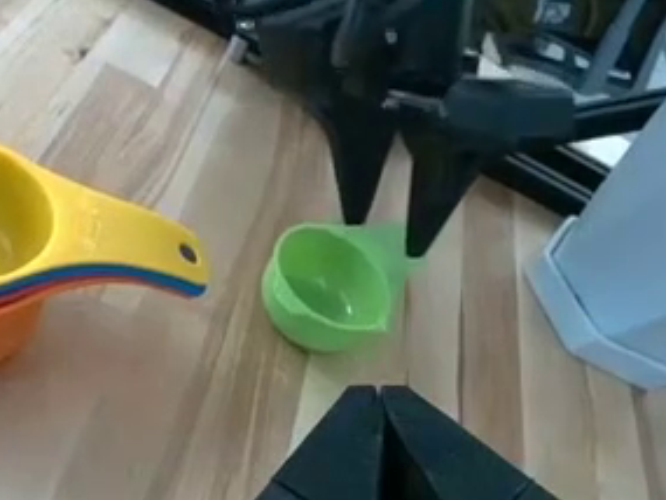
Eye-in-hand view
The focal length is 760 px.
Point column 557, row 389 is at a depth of 18.2 inches.
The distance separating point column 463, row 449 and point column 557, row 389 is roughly 15.9 inches.
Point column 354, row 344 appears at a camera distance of 15.6 inches.
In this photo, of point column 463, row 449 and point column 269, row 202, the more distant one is point column 269, row 202.
